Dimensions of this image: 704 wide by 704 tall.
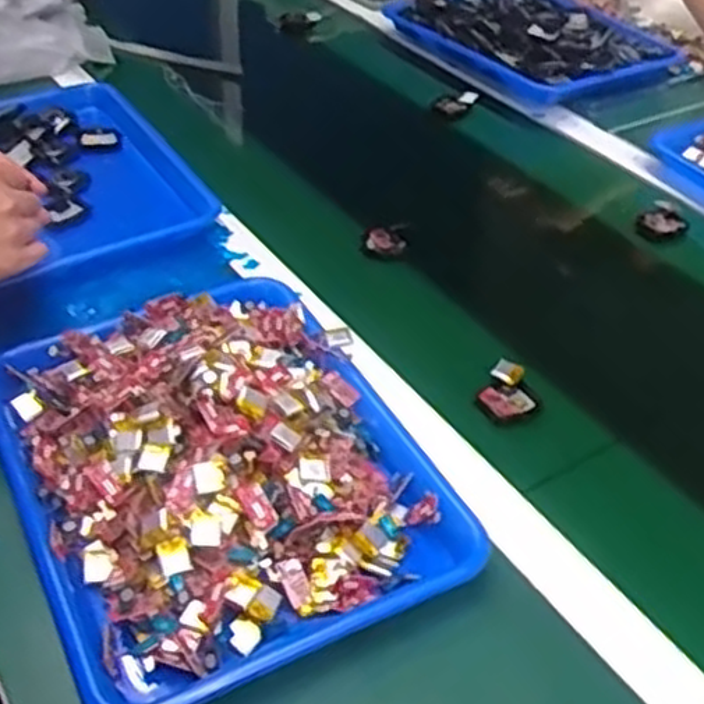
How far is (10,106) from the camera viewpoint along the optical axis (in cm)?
96.3

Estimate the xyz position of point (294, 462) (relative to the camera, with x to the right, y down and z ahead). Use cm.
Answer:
(-3.6, 7.0, 59.2)

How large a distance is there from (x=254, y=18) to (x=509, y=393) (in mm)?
1072

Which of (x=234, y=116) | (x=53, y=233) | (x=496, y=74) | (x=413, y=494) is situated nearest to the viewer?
(x=413, y=494)

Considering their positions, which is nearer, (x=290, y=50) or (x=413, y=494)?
(x=413, y=494)

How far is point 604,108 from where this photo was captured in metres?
1.022

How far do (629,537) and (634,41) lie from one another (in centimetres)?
68.9

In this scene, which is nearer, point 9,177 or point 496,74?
point 9,177

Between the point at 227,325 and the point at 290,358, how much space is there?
0.178 ft

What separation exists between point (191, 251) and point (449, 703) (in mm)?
451

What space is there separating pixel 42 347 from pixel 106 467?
0.468 feet

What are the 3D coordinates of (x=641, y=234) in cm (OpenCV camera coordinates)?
(26.8, -10.8, 86.2)

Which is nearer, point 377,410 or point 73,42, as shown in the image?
point 377,410

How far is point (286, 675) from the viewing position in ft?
1.700

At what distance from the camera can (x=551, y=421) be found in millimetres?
677

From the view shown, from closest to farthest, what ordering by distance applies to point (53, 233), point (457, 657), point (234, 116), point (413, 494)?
1. point (457, 657)
2. point (413, 494)
3. point (53, 233)
4. point (234, 116)

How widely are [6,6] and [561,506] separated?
2.703ft

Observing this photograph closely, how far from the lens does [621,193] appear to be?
47.03 inches

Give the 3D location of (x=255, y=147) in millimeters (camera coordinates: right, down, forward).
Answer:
(-154, -329, 1486)

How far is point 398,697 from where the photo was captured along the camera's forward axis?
1.747 ft

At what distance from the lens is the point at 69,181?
89.0cm

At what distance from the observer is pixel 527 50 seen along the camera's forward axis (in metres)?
1.058

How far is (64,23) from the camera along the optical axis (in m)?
1.088
